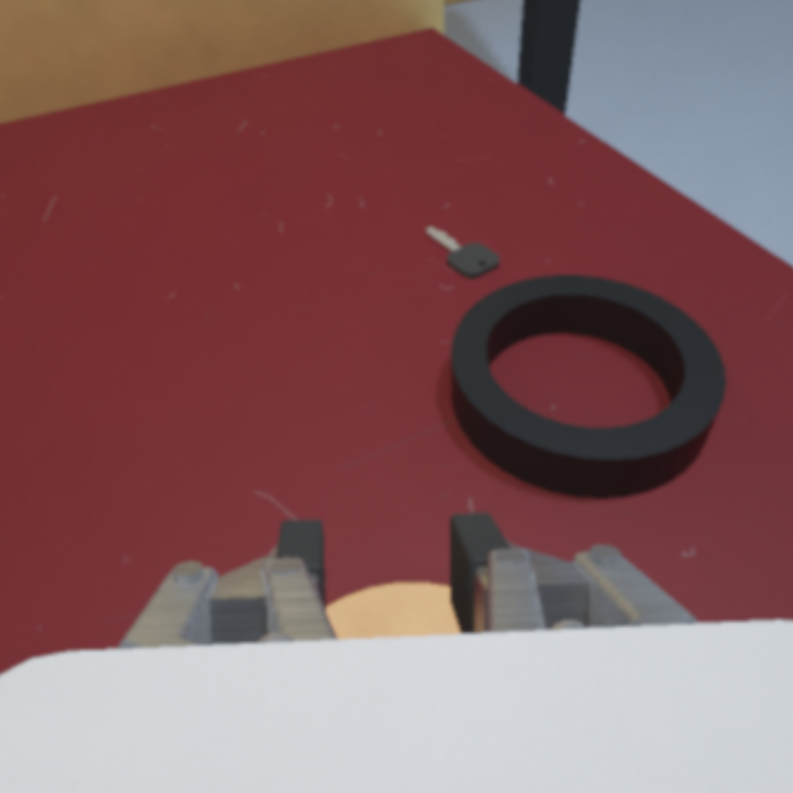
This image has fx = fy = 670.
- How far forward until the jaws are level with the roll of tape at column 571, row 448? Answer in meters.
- 0.11 meters
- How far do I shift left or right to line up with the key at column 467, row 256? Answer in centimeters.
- Right by 6 centimeters
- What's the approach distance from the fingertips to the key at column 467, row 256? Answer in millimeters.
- 238 millimeters
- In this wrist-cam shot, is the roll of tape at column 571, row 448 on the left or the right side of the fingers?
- Right
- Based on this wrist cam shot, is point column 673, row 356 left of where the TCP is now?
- Nope
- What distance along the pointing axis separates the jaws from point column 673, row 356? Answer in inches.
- 6 inches
